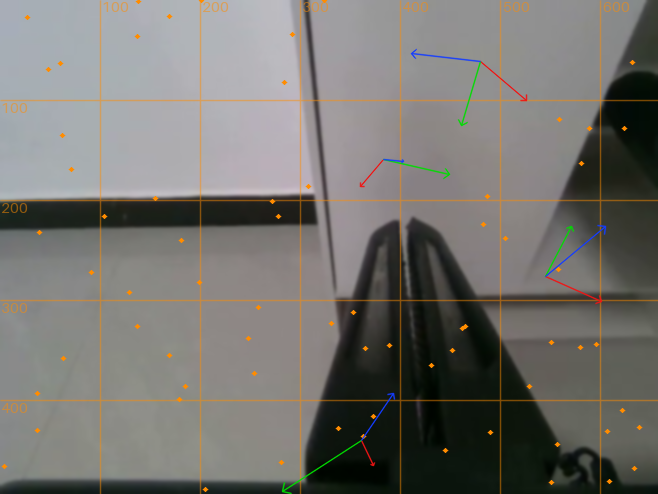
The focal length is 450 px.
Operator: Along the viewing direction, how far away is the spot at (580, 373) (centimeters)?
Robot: ~54.4cm
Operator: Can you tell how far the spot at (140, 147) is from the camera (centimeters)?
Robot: ~61.9cm
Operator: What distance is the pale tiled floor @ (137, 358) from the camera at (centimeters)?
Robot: ~59.3cm
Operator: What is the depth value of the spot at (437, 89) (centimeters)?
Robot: ~30.5cm
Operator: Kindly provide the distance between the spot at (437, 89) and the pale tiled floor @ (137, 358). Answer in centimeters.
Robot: ~50.0cm
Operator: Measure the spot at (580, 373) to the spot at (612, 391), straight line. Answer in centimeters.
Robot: ~4.1cm
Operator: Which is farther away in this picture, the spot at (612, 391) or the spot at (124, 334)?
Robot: the spot at (124, 334)
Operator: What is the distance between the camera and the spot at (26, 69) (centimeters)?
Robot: ~55.0cm
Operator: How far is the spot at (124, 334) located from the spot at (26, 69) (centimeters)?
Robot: ~33.9cm
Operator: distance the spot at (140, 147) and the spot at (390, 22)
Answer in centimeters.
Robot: ~45.1cm
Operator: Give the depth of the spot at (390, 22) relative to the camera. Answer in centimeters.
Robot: ~27.3cm
